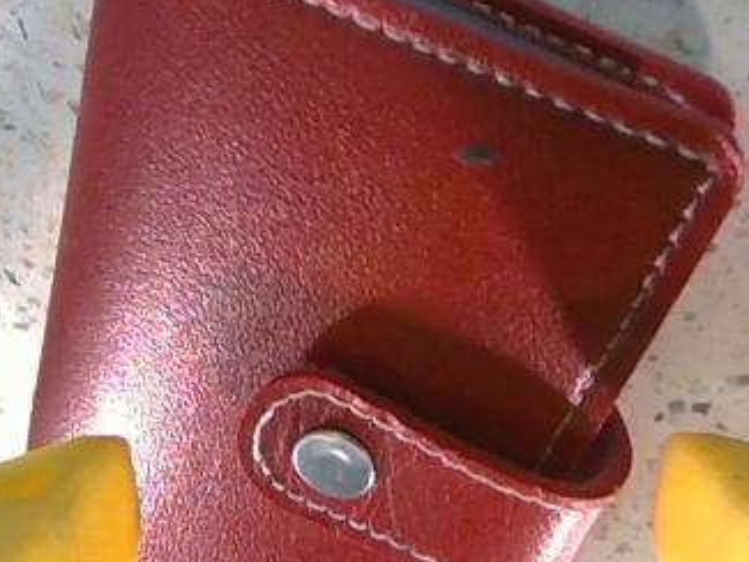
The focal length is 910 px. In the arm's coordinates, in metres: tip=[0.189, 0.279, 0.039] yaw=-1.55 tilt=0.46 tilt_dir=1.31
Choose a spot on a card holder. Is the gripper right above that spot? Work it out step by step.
Card holder: at (379, 279)
Spot straight below the gripper: (417, 449)
Error right in the picture ≈ -0.006 m
Error up in the picture ≈ 0.018 m
Picture right, in the arm's axes = (cos(yaw), sin(yaw)) = (cos(-1.55), sin(-1.55)) = (0.021, -1.000)
Picture up, in the arm's axes = (-sin(yaw), cos(yaw)) = (1.000, 0.021)
Move = error right × picture right + error up × picture up = -0.006 × (0.021, -1.000) + 0.018 × (1.000, 0.021) = (0.018, 0.006) m
Goal = tip + move = (0.189, 0.279) + (0.018, 0.006) = (0.207, 0.285) m
Length of the move = √(0.018² + 0.006²) = 0.019 m
Lined up (within 0.02 m)? 0.019 < 0.02, so yes
